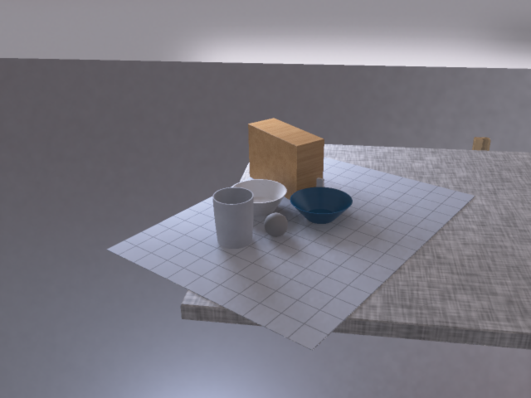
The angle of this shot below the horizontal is 26 deg.
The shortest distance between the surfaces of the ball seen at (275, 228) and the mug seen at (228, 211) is 2.1 centimeters.
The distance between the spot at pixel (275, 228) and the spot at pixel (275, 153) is 21.8 centimeters.
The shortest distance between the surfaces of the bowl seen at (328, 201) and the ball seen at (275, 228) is 3.2 centimeters.
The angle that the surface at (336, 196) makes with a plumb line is 40 deg.
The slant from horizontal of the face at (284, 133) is 0 deg.
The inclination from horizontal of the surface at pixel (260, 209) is 59 deg.
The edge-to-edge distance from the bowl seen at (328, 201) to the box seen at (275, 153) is 1.4 centimeters.
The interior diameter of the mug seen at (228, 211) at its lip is 6.7 centimeters.
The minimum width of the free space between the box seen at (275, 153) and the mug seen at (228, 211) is 13.4 centimeters.
